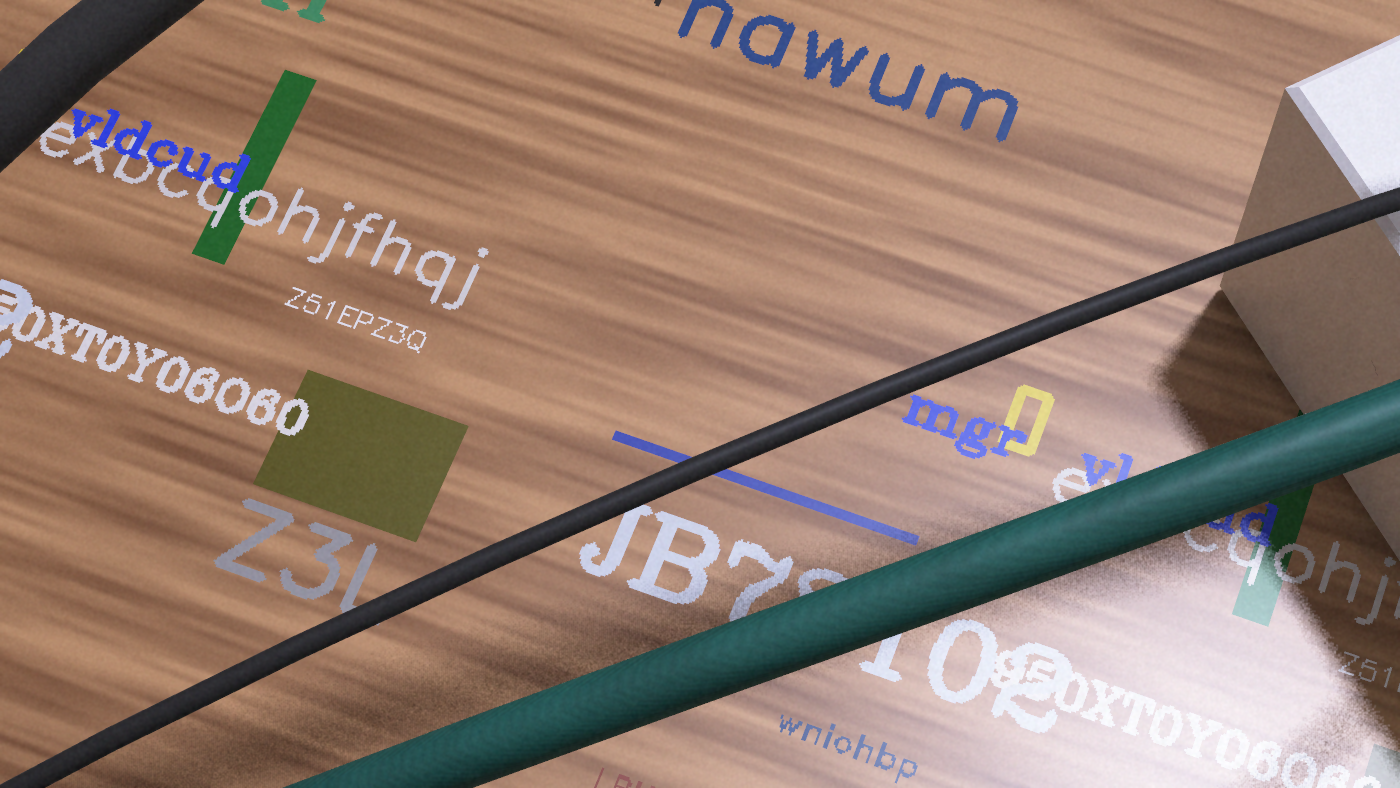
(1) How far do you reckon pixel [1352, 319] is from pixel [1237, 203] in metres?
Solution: 0.084 metres
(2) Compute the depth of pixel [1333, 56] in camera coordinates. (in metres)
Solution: 0.793 metres
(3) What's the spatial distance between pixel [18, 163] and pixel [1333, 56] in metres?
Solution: 0.332 metres
